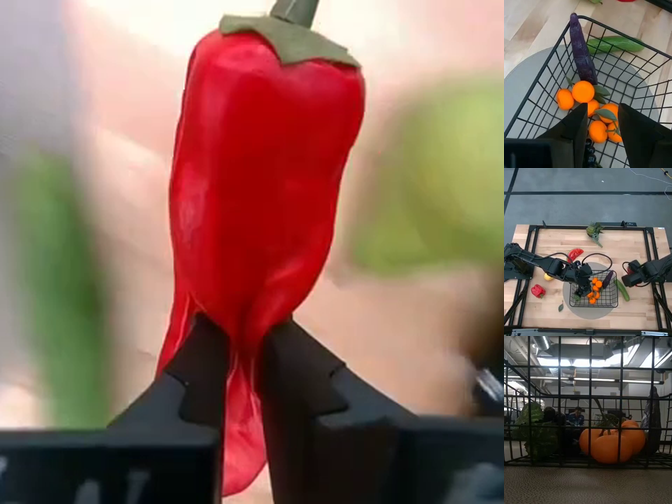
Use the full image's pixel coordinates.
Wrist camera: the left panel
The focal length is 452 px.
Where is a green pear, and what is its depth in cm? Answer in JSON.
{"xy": [476, 177], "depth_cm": 16.1}
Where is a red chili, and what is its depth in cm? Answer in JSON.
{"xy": [266, 182], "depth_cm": 8.4}
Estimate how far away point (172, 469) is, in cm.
3.4
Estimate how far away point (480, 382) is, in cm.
21.0
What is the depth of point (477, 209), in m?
0.166
